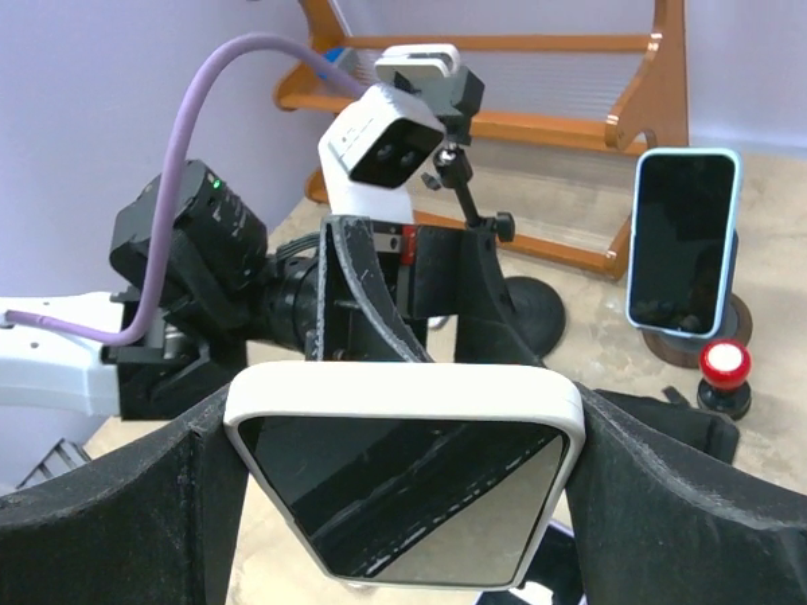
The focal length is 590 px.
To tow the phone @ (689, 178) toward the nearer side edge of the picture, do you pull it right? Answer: yes
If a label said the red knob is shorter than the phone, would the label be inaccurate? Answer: no
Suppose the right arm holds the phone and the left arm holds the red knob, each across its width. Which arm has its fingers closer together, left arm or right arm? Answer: left arm
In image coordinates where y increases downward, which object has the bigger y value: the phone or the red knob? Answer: the red knob
